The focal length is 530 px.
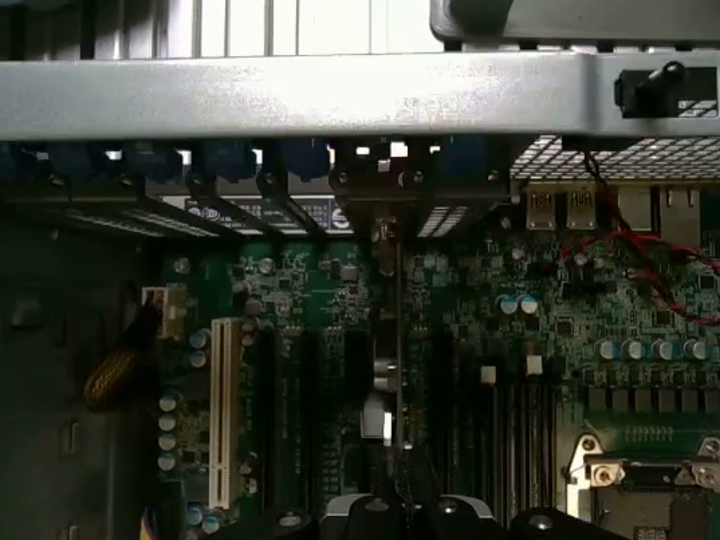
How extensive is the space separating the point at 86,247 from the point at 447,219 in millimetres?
140

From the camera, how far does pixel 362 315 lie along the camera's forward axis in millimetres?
253

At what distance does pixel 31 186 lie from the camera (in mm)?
148

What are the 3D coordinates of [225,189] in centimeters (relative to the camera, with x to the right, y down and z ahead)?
(-3.9, -2.3, 15.2)

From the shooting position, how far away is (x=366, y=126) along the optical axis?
103 mm

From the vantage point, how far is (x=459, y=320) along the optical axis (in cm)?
25.1

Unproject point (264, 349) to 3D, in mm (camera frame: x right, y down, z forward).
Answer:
(-45, 38, 251)

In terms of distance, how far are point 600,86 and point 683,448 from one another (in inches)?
8.26

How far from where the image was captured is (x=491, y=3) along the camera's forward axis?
0.255 metres

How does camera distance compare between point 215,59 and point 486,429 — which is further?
point 486,429

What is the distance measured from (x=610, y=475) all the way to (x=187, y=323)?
209 mm

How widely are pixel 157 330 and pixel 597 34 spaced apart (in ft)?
0.844

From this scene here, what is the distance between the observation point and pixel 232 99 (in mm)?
104

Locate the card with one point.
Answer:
[386, 338]

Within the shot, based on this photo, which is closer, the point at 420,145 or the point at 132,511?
the point at 420,145

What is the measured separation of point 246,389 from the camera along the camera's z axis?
25.2 centimetres

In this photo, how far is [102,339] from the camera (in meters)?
0.219

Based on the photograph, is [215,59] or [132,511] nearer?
[215,59]
